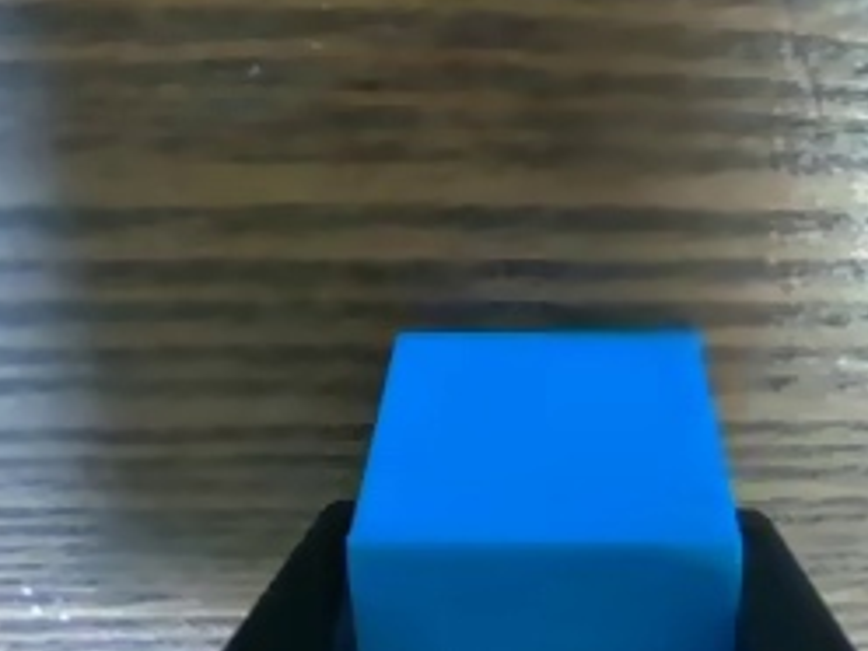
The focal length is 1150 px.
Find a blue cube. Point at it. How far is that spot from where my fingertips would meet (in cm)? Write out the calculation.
Where the fingertips would meet: pixel (552, 565), depth ~ 9.8 cm
Blue cube: pixel (540, 551), depth ~ 7.5 cm
Ahead = object depth - fingertip depth = 7.5 - 9.8 = -2.3 cm
Right of the fingertips ~ -0.1 cm
Down from the fingertips ~ -0.8 cm
Total distance = sqrt(ahead**2 + right**2 + down**2) = sqrt((-2.3)**2 + (-0.1)**2 + (-0.8)**2) = 2.4 cm
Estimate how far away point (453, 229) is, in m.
0.09
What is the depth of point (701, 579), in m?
0.07
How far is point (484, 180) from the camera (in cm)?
9.1
